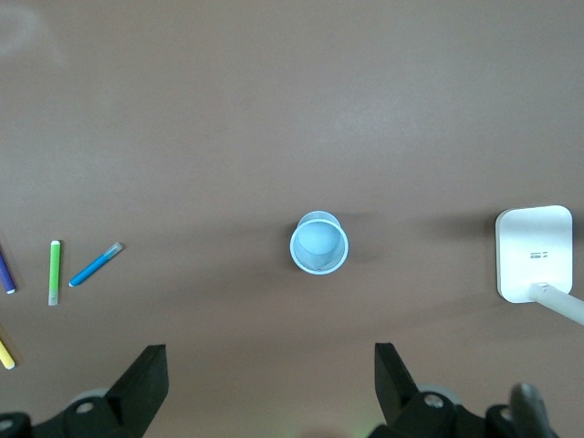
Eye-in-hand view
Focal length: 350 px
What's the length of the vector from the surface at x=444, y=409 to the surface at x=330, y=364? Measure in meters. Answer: 0.623 m
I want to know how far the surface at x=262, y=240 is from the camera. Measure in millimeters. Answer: 652 mm
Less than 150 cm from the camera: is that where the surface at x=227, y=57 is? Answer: yes
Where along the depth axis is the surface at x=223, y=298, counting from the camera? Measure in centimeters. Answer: 67.5 cm
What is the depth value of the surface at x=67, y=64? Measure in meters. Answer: 0.630 m
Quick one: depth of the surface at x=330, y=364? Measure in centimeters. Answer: 68.0 cm
